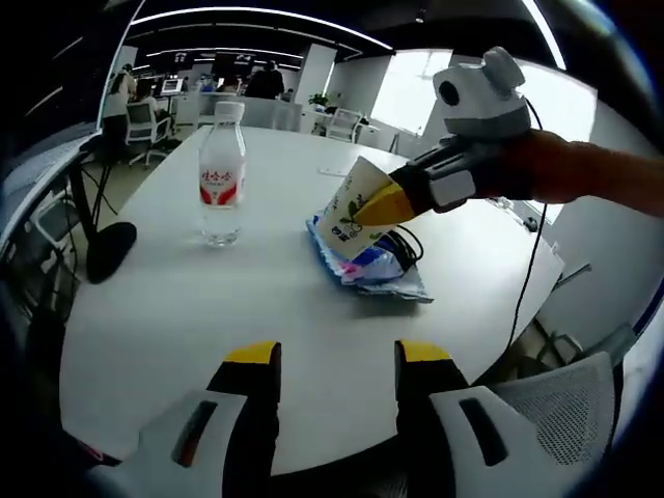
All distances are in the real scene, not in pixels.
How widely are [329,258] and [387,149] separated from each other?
4.039 m

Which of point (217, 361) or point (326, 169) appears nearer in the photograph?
point (217, 361)

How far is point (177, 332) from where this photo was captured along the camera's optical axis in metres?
0.152

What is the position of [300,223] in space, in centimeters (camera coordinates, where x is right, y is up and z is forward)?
(-6.2, 3.9, 35.1)

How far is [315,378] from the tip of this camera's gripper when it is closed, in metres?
0.079

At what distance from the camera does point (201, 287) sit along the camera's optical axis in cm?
20.1

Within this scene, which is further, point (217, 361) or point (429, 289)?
point (429, 289)

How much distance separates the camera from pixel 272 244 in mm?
291

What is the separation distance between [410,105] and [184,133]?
4.166 metres

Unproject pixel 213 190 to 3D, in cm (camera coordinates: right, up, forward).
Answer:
(-13.3, 6.0, 20.0)

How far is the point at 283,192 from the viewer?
0.424 metres

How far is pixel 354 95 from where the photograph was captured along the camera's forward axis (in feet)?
15.161

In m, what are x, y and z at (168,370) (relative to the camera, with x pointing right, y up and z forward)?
(-0.144, -0.104, 0.121)

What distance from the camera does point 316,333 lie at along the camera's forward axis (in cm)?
20.6

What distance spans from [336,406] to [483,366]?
206mm

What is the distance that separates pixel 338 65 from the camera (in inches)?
204.09

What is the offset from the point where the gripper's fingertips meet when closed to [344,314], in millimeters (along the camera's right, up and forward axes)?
(10, -24, 110)

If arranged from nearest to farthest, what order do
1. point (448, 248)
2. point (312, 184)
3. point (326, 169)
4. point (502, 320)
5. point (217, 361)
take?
point (217, 361)
point (502, 320)
point (448, 248)
point (312, 184)
point (326, 169)

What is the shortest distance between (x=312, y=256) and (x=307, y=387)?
0.175 meters

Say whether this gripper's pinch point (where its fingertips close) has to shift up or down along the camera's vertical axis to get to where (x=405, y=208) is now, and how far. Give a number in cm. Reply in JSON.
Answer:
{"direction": "up", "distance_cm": 7.9}

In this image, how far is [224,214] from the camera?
226mm

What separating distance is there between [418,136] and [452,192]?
3.701m

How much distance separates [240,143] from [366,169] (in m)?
0.136

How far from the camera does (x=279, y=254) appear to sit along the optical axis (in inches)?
11.04

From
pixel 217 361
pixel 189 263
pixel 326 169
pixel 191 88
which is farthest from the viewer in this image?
pixel 191 88

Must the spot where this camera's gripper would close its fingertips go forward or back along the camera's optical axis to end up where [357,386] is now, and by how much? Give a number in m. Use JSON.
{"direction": "forward", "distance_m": 0.046}

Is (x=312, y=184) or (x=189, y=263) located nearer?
(x=189, y=263)
